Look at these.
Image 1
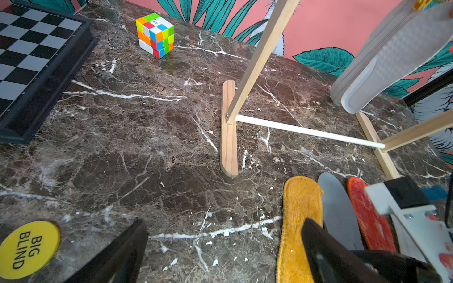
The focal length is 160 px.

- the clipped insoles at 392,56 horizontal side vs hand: right
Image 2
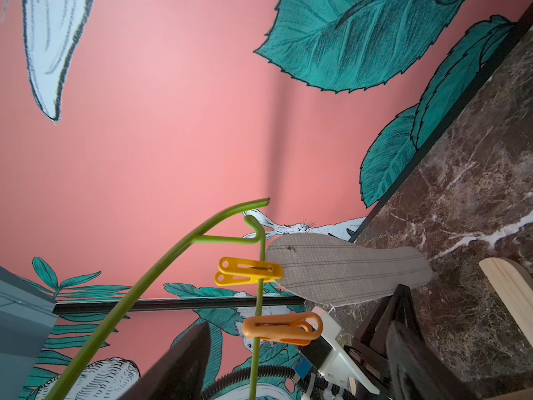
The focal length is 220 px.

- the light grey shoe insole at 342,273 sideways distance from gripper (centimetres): 4.8 to the right
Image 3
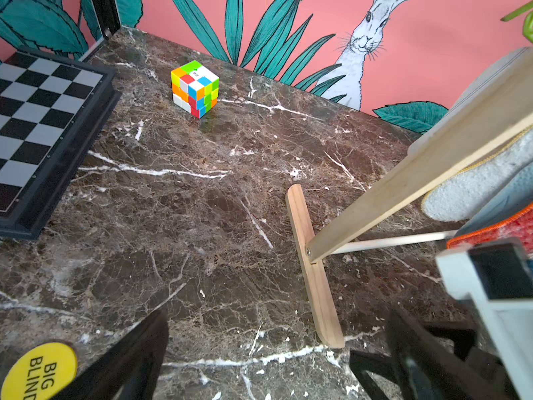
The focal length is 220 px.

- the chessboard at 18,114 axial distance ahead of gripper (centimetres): 22.3
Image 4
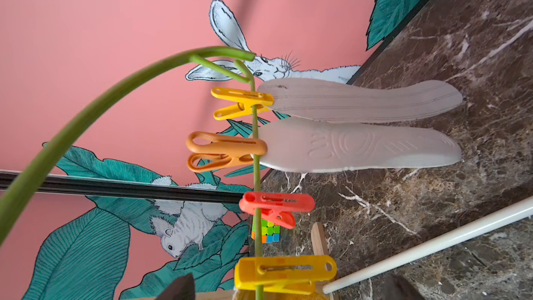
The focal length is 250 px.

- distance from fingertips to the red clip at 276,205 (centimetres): 6.7
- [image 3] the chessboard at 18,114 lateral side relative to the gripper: left
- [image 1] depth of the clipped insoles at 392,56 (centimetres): 30.3
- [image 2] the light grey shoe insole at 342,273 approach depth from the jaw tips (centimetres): 12.0
